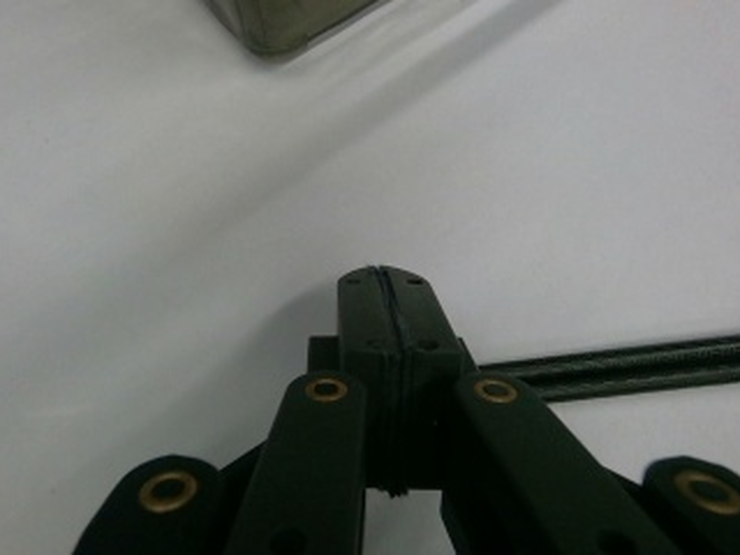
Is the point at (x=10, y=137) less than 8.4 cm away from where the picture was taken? Nope
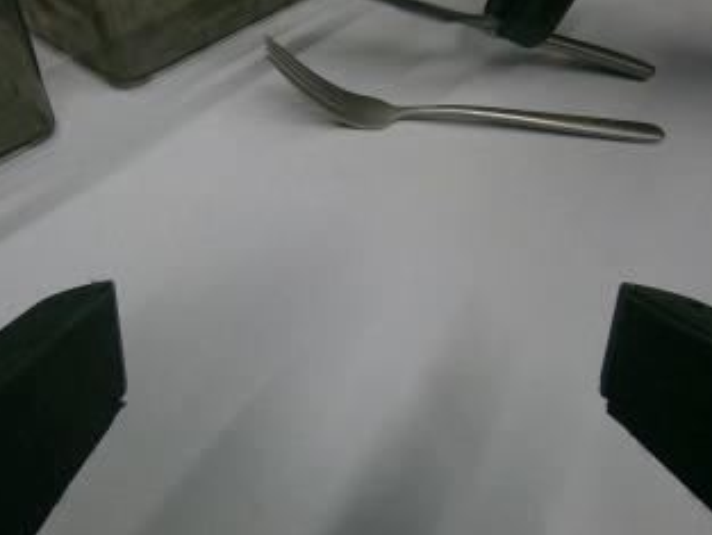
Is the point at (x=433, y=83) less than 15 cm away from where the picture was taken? Nope
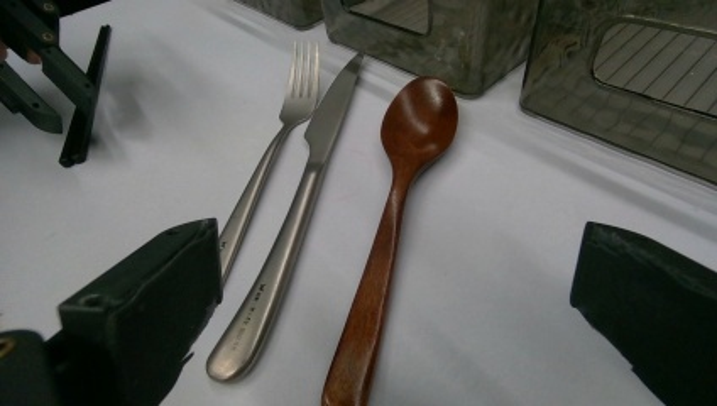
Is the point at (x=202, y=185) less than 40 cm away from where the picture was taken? Yep
